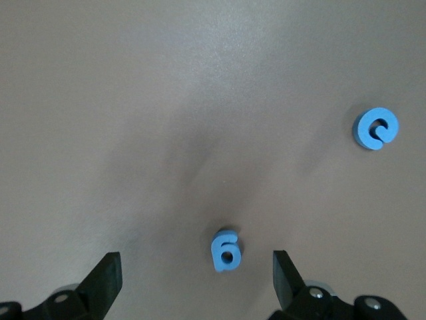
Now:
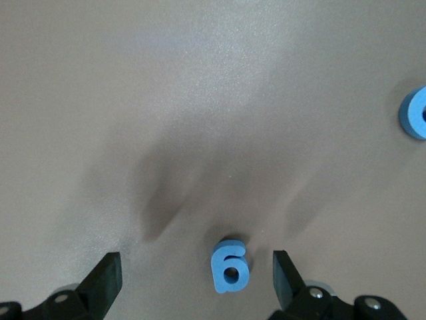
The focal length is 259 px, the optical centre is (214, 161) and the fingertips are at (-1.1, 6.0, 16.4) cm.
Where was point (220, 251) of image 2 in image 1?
[218, 239]
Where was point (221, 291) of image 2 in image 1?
[220, 270]
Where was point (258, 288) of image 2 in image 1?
[248, 266]
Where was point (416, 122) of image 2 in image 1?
[364, 136]
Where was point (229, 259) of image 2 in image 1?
[225, 245]
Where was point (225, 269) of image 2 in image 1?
[222, 252]
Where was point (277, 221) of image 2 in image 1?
[261, 215]
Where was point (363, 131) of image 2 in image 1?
[326, 144]
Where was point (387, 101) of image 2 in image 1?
[343, 121]
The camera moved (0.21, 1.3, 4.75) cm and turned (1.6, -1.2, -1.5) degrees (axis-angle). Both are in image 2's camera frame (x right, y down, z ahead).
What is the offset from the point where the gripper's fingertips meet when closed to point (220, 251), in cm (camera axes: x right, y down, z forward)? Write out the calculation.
Same point in image 1: (218, 239)
Lens distortion: small
Corrected for the turn = (218, 239) rotated by (-1.6, 1.2, 1.5) degrees = (221, 247)
Shift in y = 247 - 251 = -4 px, too small to triangulate
Depth by eye ≈ 16.6 cm
Right of the camera = (x - centre x) · depth / focal length = (220 - 214) · 16.6 / 259 = 0.4 cm
Down from the camera = (y - centre y) · depth / focal length = (251 - 161) · 16.6 / 259 = 5.8 cm
Offset = (right, down, depth) - fingertips = (0.4, 5.8, 16.6) - (-1.1, 6.0, 16.4) = (1.5, -0.2, 0.2) cm
Between the fingers? yes
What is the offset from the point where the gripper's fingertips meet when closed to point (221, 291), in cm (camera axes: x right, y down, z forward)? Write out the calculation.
Same point in image 1: (220, 270)
Lens distortion: small, but there's too little parallax to triangulate reliably
Depth by eye ≈ 17.1 cm
Right of the camera = (x - centre x) · depth / focal length = (221 - 214) · 17.1 / 259 = 0.5 cm
Down from the camera = (y - centre y) · depth / focal length = (291 - 161) · 17.1 / 259 = 8.6 cm
Offset = (right, down, depth) - fingertips = (0.5, 8.6, 17.1) - (-1.1, 6.0, 16.4) = (1.6, 2.6, 0.7) cm
Between the fingers? no
